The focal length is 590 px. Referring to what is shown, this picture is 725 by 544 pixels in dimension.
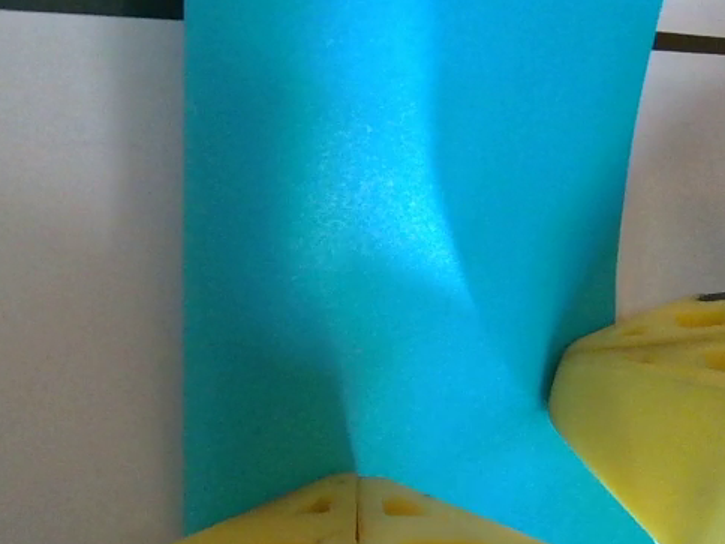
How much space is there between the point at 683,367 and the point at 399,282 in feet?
0.165

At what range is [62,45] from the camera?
0.069 metres

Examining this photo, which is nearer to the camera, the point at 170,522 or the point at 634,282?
the point at 170,522

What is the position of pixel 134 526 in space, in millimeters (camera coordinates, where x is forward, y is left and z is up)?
(76, 30, -34)

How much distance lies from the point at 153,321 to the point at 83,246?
1.3cm

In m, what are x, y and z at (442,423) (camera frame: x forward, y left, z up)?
(0.104, -0.014, -0.027)

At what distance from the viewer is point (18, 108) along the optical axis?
2.62 inches

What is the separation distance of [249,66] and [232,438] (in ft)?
0.167

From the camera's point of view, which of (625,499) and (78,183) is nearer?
(78,183)

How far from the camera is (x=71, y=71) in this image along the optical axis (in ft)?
0.227

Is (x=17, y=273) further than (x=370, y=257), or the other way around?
(x=370, y=257)

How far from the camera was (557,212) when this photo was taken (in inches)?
4.52

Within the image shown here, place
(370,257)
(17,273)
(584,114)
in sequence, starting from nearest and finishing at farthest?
(17,273), (370,257), (584,114)

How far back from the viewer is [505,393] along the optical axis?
11.2 cm

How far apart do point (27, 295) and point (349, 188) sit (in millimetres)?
45

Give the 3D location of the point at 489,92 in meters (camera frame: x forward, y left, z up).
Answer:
(0.102, -0.021, 0.030)

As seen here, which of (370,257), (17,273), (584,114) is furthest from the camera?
(584,114)

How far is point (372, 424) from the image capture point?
95 mm

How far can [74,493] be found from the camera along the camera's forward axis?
2.83 inches

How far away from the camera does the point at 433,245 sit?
9.8cm

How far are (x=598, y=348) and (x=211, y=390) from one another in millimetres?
74

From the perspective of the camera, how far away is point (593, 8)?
0.373ft

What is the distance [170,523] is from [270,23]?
69 millimetres
